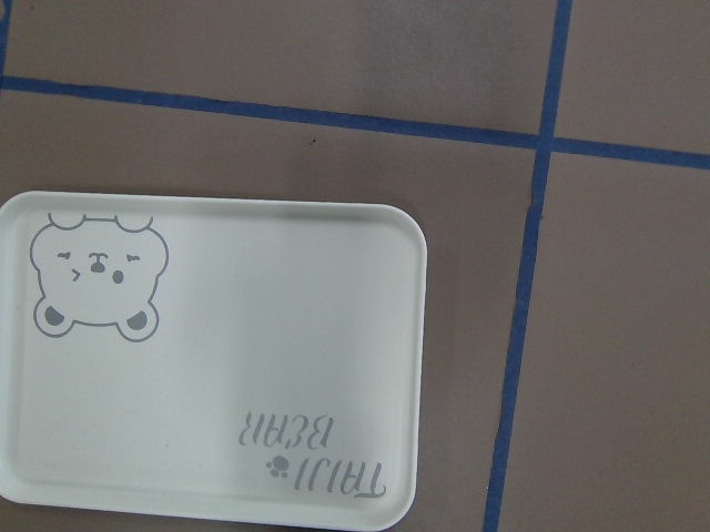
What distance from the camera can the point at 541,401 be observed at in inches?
13.88

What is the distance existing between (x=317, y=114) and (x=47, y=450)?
311mm

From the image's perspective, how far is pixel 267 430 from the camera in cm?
36.2

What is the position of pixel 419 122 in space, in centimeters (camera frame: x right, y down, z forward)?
(4.4, -10.0, 35.9)

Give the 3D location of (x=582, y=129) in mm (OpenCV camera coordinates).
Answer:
(156, -93, 353)

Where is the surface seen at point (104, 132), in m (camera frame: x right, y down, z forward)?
(-0.183, -0.096, 0.372)

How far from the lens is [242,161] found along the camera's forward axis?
1.201 ft

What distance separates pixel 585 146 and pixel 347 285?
189 mm

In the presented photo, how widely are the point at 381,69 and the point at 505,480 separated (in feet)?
0.98

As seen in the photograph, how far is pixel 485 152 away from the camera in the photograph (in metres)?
0.36

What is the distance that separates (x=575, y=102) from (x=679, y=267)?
13.3cm

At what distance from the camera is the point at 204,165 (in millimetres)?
367

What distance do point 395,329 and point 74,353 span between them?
232 millimetres

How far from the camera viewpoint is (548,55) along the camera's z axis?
1.163ft

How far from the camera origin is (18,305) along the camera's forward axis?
372 millimetres

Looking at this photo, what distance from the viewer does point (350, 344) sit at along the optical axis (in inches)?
14.14

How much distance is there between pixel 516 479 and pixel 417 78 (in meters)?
0.29

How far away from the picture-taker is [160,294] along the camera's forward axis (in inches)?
14.48
